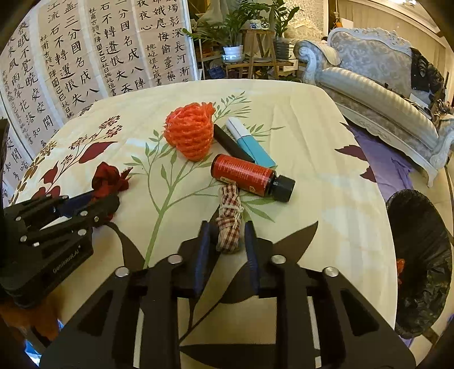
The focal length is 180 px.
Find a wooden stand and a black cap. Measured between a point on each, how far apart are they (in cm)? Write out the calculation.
Wooden stand: at (254, 33), depth ≈ 100.3 cm
Black cap: at (283, 186), depth ≈ 13.0 cm
Difference across the image ≈ 120.5 cm
Depth difference = 100.3 - 13.0 = 87.3 cm
Straight-line distance = √(difference across the image² + depth difference²) = √(120.5² + 87.3²) = 148.8 cm
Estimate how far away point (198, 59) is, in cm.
113.4
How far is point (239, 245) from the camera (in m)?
0.122
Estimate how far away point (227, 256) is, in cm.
11.8
